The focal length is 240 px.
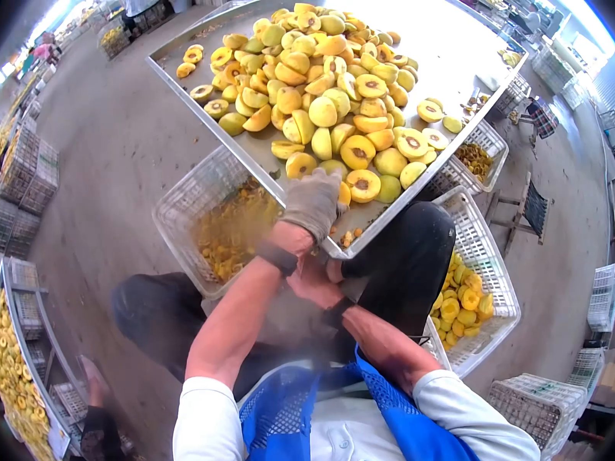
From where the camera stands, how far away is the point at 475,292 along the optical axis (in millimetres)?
646

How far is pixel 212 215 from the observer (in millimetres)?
847

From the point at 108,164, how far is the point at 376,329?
60.64 inches

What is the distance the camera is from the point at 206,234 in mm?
819

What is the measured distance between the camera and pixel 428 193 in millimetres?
924

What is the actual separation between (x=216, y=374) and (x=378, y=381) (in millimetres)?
205

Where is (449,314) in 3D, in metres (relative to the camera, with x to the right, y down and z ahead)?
(0.491, 0.286, 0.670)

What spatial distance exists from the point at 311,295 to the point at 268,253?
0.505 feet

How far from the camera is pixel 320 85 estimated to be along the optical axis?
43.2cm

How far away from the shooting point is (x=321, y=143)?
464 mm

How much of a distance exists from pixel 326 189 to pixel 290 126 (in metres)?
0.197

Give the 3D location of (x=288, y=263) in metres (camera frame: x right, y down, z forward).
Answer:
(-0.026, 0.045, 0.320)

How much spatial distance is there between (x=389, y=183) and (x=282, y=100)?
0.292 meters

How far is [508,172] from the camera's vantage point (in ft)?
3.156

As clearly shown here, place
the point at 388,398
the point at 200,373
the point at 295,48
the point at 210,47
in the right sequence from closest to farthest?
the point at 388,398 < the point at 200,373 < the point at 295,48 < the point at 210,47

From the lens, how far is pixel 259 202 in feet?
2.882

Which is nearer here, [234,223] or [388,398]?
[388,398]

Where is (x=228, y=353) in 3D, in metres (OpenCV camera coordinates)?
(-0.104, 0.161, 0.267)

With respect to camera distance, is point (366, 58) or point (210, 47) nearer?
point (366, 58)

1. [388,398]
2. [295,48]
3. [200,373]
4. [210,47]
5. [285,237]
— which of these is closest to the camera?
[388,398]

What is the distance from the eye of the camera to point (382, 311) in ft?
1.370

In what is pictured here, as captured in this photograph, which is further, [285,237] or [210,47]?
[210,47]

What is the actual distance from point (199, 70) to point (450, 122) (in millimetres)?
821
